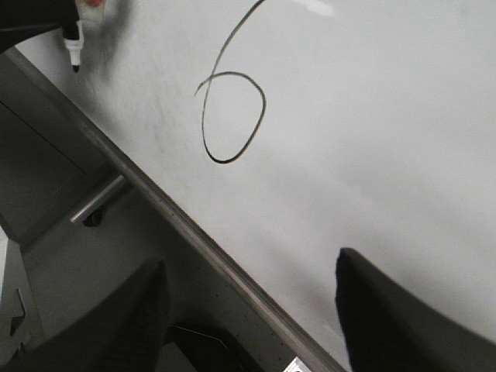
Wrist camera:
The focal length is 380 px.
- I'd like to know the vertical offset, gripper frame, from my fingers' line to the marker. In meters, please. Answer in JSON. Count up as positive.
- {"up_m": 0.074}
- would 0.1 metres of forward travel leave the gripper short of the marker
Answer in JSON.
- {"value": true}
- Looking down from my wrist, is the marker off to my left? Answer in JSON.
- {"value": true}
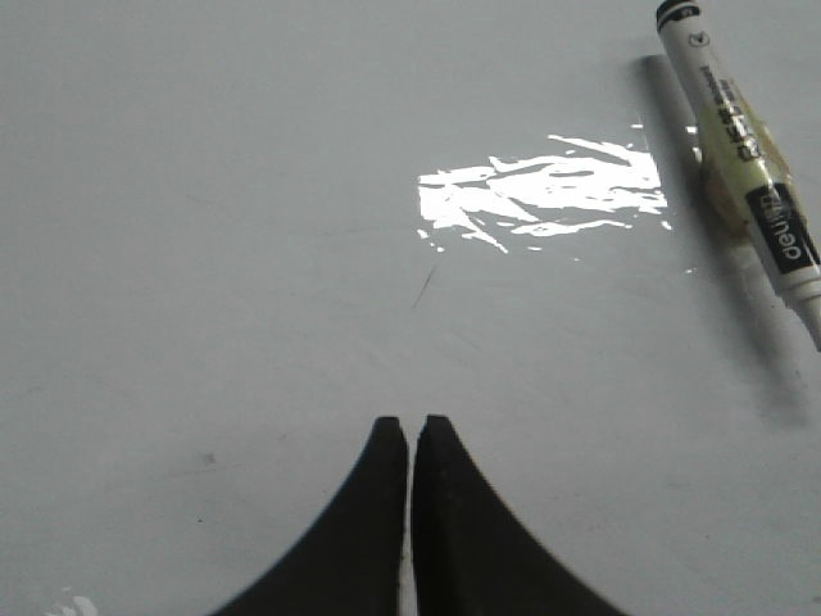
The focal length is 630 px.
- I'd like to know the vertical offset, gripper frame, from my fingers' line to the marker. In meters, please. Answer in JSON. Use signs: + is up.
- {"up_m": 0.031}
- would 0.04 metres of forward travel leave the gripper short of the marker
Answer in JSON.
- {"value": true}
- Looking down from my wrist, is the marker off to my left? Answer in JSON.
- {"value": false}
